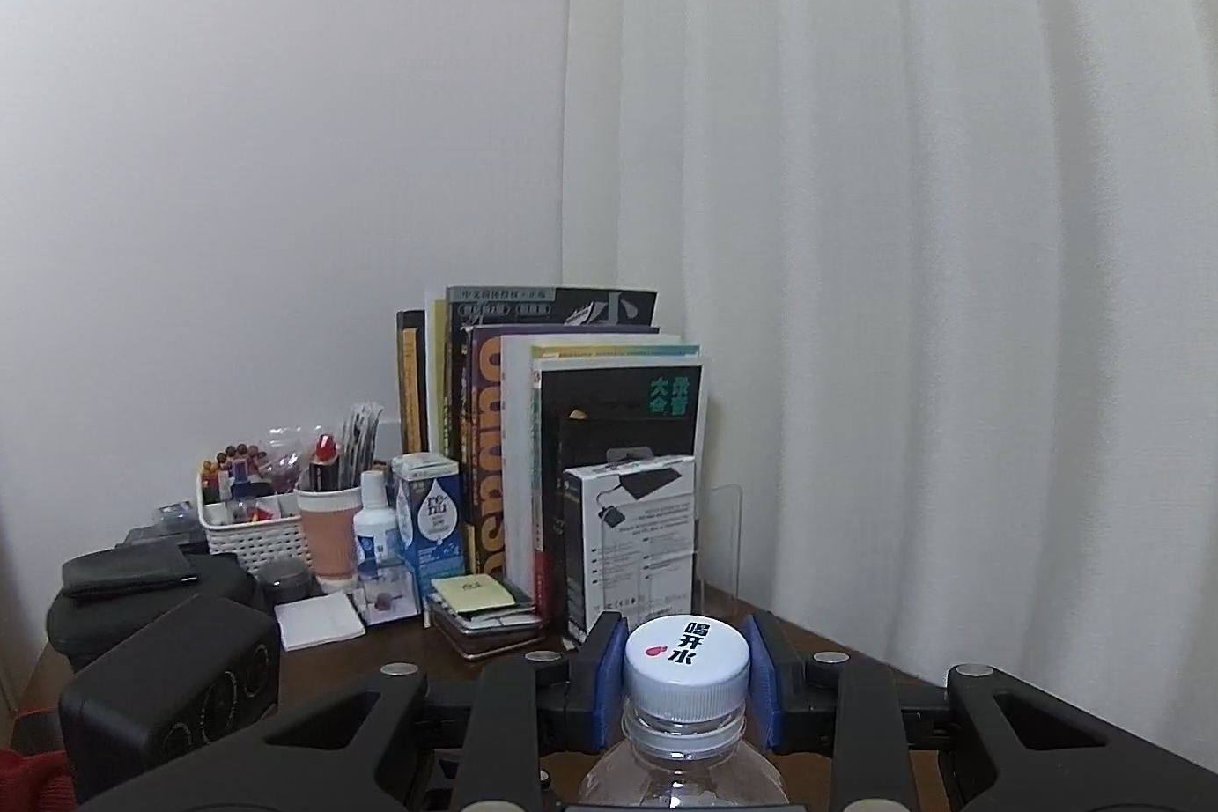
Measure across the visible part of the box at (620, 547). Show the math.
Physical size ≈ 10.6 cm
Edge pixels: (564, 546), (693, 550)
Size in the image = √((693 - 564)² + (550 - 546)²) = 129 px
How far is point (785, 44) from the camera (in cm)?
51.6
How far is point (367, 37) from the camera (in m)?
0.69
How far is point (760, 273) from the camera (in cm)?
59.6
